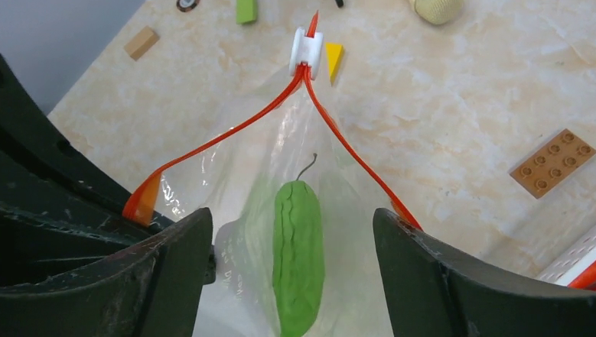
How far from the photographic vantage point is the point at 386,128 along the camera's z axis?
35.7 centimetres

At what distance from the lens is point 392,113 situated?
360mm

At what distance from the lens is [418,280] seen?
9.4 centimetres

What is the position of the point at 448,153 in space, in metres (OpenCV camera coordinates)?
(0.152, -0.015, 0.331)

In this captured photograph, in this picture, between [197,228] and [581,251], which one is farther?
[581,251]

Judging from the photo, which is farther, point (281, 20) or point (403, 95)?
point (281, 20)

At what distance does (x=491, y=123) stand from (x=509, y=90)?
0.133ft

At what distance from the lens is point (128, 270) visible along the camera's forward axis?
7.9 centimetres

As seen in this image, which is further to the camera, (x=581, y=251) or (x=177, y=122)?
(x=177, y=122)

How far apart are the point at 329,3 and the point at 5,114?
398mm

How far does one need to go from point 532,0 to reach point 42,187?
18.02 inches

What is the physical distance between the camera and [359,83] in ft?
1.254

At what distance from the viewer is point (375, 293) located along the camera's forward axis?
1.028 feet

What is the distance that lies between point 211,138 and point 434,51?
283 mm

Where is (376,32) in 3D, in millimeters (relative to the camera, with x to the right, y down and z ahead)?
(95, -164, 395)

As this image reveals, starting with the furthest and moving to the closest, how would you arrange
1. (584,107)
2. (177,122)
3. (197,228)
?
(177,122), (584,107), (197,228)

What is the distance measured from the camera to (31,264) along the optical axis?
128mm

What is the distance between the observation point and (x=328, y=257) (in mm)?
336

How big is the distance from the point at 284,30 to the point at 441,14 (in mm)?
193

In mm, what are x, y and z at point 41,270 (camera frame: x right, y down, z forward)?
(-100, 40, 129)

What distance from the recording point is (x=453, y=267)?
0.081 meters

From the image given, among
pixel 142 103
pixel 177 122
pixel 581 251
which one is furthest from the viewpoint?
pixel 142 103
